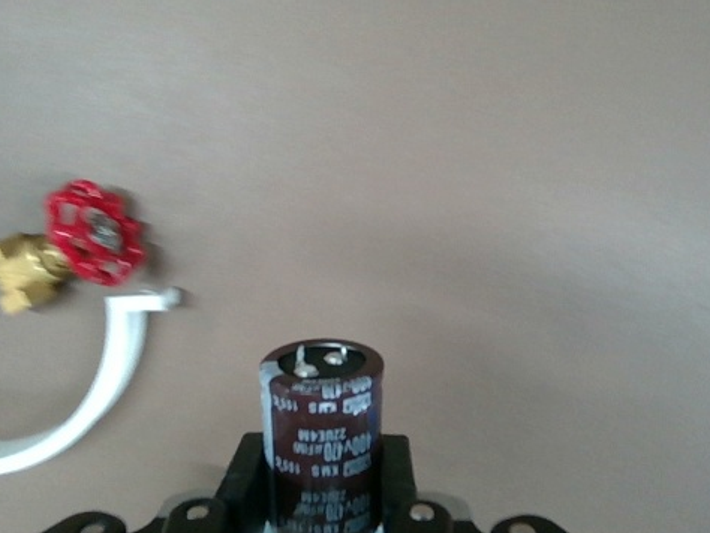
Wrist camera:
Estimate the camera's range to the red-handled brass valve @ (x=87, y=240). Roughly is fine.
0.25 metres
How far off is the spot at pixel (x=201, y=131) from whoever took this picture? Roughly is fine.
0.29 metres
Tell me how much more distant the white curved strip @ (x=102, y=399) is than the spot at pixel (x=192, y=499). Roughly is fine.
0.16 metres
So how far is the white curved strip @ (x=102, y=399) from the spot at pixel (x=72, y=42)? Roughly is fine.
0.17 metres
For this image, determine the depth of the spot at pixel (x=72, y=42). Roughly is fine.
0.28 metres
